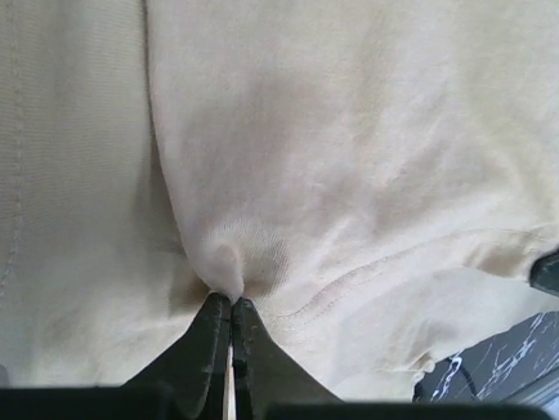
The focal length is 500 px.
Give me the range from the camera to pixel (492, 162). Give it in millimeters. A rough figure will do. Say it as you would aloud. one hundred ninety millimetres
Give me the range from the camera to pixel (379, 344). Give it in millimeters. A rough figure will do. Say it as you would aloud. two hundred eighty millimetres
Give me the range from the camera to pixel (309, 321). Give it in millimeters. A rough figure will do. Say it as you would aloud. two hundred two millimetres
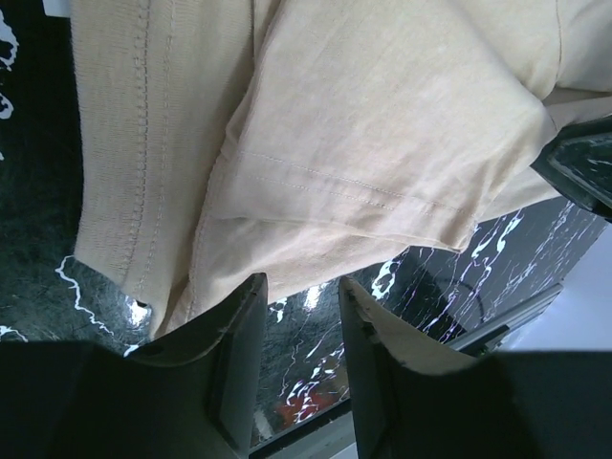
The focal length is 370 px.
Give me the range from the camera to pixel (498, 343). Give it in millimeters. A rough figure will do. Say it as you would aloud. six hundred fifty millimetres
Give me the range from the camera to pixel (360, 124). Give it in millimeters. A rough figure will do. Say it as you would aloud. one hundred forty-eight millimetres
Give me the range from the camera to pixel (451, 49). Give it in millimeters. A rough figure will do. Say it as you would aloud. one hundred forty-seven millimetres
